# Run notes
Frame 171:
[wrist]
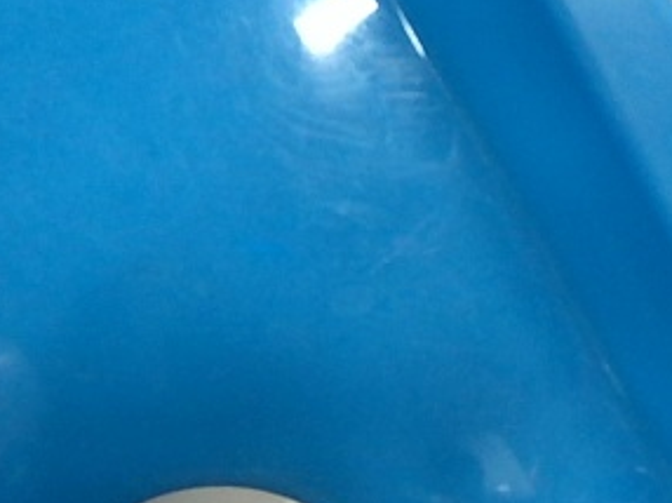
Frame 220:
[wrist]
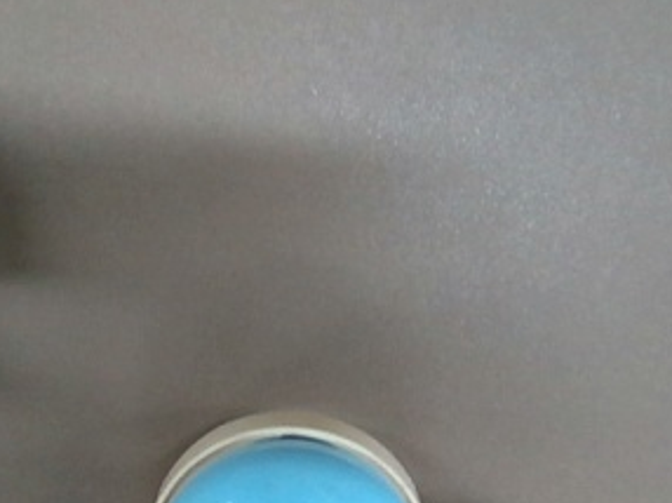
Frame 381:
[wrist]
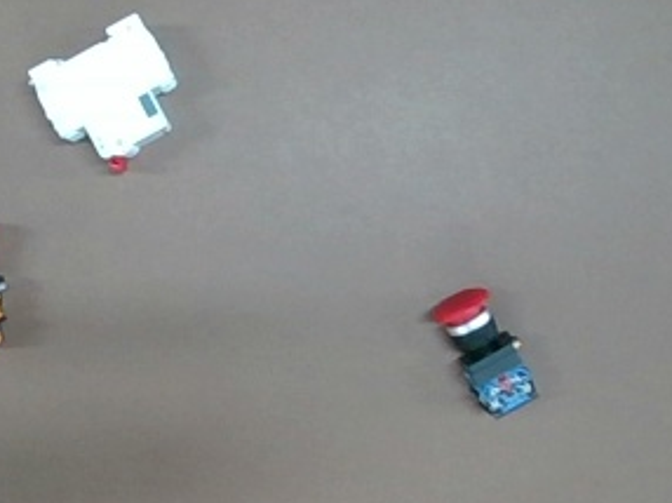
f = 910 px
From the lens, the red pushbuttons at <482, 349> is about 57.7 centimeters away.
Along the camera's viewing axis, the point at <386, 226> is 59.2 centimeters out.
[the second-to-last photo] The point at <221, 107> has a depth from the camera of 19.7 centimeters.
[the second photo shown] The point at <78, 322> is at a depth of 19.9 centimeters.
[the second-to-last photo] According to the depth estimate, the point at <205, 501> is 17.8 centimeters from the camera.
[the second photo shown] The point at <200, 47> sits 19.6 centimeters from the camera.
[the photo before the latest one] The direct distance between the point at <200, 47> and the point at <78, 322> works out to 6.5 centimeters.
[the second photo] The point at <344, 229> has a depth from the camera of 20.0 centimeters.
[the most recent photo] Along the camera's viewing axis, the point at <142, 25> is 57.2 centimeters out.
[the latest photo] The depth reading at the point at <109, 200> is 57.5 centimeters.
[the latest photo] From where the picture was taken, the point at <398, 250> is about 59.3 centimeters away.
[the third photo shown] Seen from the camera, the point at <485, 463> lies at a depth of 60.6 centimeters.
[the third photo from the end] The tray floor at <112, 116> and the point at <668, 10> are 8.2 centimeters apart.
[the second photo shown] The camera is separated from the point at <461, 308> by 20.3 centimeters.
